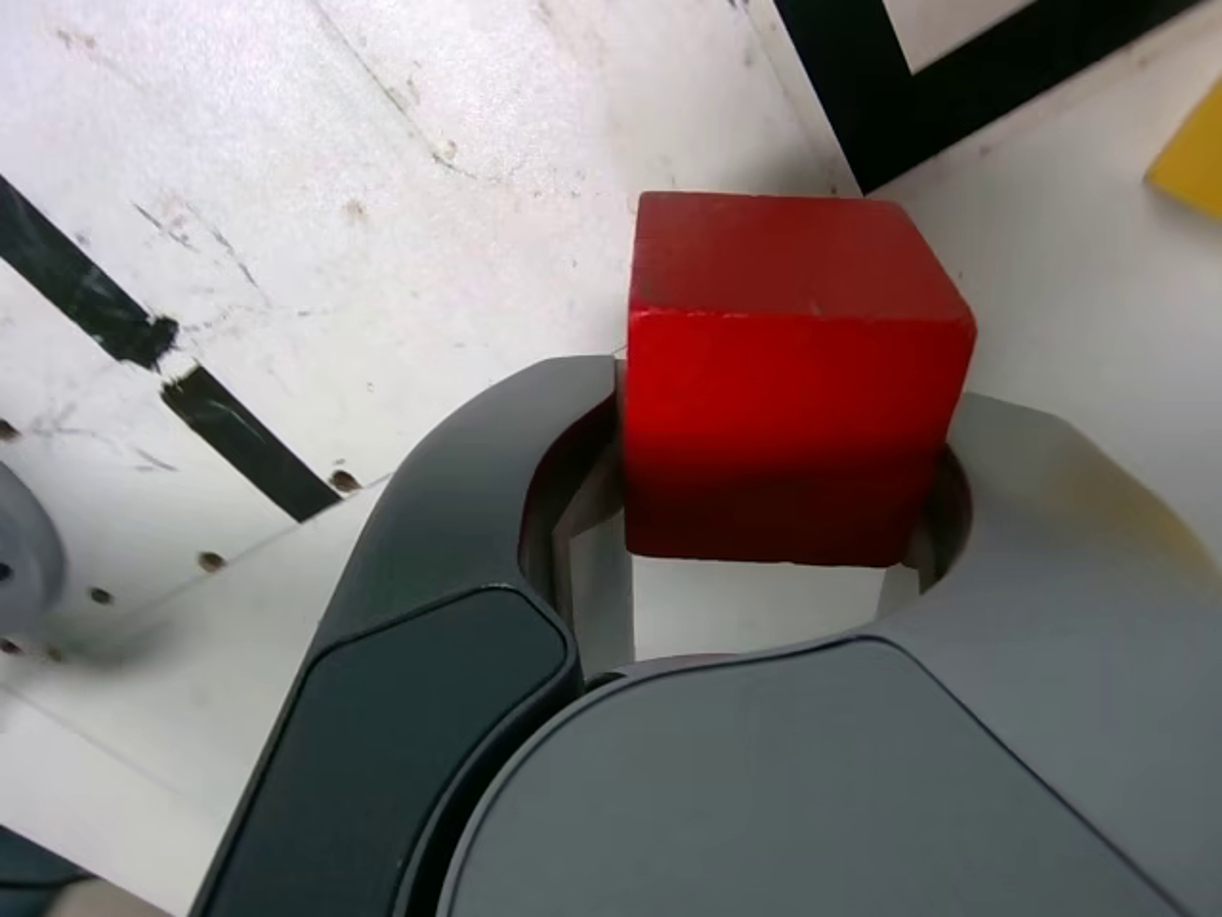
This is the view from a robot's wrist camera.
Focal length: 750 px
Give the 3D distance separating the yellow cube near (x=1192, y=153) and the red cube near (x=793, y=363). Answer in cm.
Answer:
13.0 cm
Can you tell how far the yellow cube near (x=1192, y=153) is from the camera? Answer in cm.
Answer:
15.2 cm
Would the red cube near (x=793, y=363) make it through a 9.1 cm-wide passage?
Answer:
Yes
